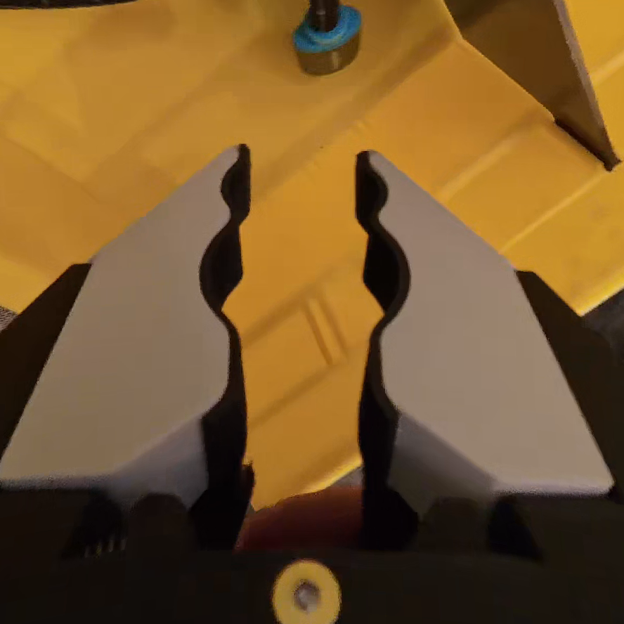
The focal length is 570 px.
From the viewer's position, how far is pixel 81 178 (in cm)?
18.0

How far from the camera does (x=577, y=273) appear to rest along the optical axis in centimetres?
14.7

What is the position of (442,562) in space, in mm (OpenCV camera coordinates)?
(12, 22, 57)

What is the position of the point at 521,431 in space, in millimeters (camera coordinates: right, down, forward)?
(25, 13, 73)

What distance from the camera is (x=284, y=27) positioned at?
0.16 meters

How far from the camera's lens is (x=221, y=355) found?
0.262ft

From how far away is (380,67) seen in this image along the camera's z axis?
186mm

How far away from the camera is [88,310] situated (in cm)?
8.6

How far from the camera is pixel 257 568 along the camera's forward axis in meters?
0.06

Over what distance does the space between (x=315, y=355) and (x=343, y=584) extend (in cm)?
12.4

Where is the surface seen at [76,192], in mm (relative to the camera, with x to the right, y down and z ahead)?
(-77, -40, 179)

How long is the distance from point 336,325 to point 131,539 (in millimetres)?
122

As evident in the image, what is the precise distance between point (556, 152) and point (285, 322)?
0.10 m

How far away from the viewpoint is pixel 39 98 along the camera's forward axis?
0.16 metres

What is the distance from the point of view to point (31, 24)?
14.2 cm
